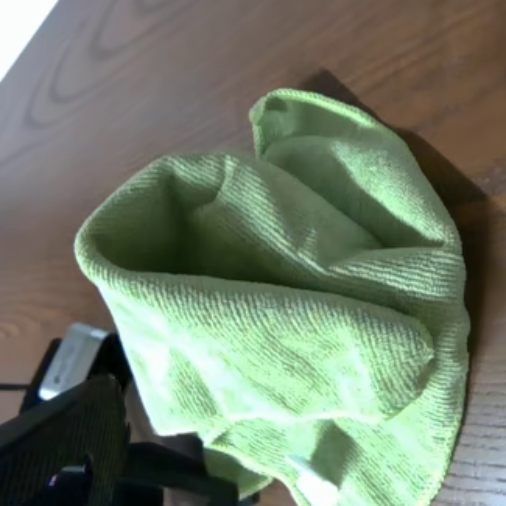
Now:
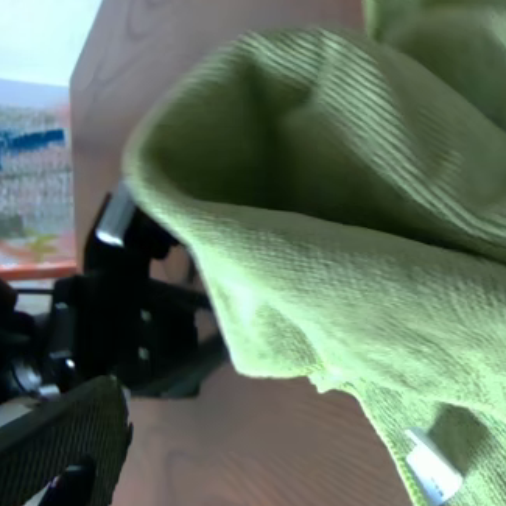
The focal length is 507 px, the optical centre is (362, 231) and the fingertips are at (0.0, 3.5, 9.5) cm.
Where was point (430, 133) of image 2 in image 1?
[297, 219]
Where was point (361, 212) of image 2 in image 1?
[249, 272]
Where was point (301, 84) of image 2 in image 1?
[208, 189]
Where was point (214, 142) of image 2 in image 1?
[137, 227]
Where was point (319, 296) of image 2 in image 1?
[220, 326]
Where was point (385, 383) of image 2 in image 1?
[271, 412]
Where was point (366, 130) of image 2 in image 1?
[254, 218]
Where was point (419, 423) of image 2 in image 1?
[302, 453]
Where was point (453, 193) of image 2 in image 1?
[312, 256]
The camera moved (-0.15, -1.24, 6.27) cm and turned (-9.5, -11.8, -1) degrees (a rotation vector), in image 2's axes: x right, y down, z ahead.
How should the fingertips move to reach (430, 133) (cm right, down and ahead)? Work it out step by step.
Same point in image 1: (297, 219)
Lens distortion: small
Without the rotation = (297, 219) rotated by (9.5, 11.8, 1) degrees = (403, 134)
Parallax in x = 403 - 430 = -27 px
Pixels from centre = 403 - 362 = 41 px
Depth = (focal length * move right - pixels from centre * move ahead) / parallax = (507 * (-0.15) - 41 * 6.27) / (-27) = (-76.05 - 257.07) / (-27) = -333.12 / (-27) = 12.3 cm
Right of the camera = (x - centre x) * depth / focal length = (430 - 362) * 12.3 / 507 = 1.6 cm
Down from the camera = (y - centre y) * depth / focal length = (133 - 231) * 12.3 / 507 = -2.4 cm
From the fingertips = (right, down, depth) - fingertips = (1.6, -2.4, 12.3) - (0.0, 3.5, 9.5) = (1.6, -5.9, 2.8) cm
Is that point where the fingertips would close? no
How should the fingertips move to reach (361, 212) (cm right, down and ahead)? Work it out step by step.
Same point in image 1: (249, 272)
Lens distortion: small
Without the rotation = (249, 272) rotated by (9.5, 11.8, 1) degrees = (355, 186)
Parallax in y = 186 - 212 = -26 px
Pixels from centre = 186 - 231 = -45 px
Depth = (focal length * move down - pixels from centre * move ahead) / parallax = (507 * (-1.24) - (-45) * 6.27) / (-26) = (-628.68 - (-282.15)) / (-26) = -346.53 / (-26) = 13.3 cm
Right of the camera = (x - centre x) * depth / focal length = (361 - 362) * 13.3 / 507 = 0.0 cm
Down from the camera = (y - centre y) * depth / focal length = (212 - 231) * 13.3 / 507 = -0.5 cm
From the fingertips = (right, down, depth) - fingertips = (0.0, -0.5, 13.3) - (0.0, 3.5, 9.5) = (0.0, -4.0, 3.8) cm
Is that point where the fingertips would close? no
